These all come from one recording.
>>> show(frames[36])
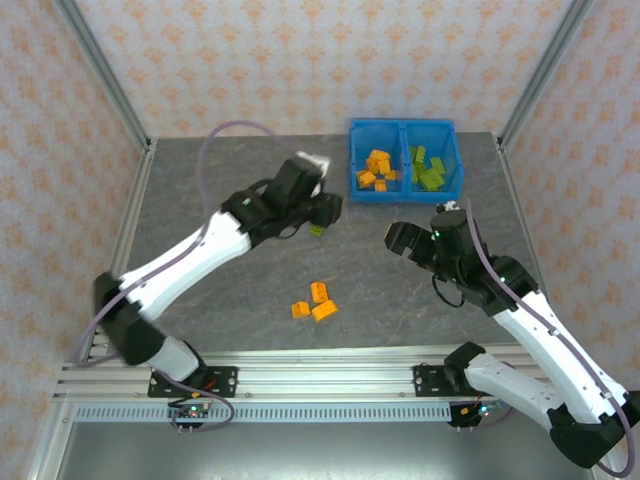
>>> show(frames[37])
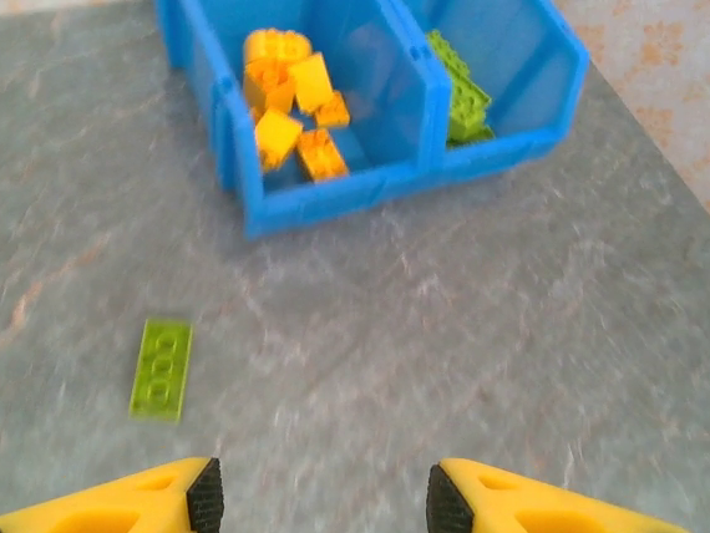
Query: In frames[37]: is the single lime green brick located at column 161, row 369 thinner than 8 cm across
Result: yes
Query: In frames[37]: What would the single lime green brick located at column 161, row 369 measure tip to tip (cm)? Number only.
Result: 6.7
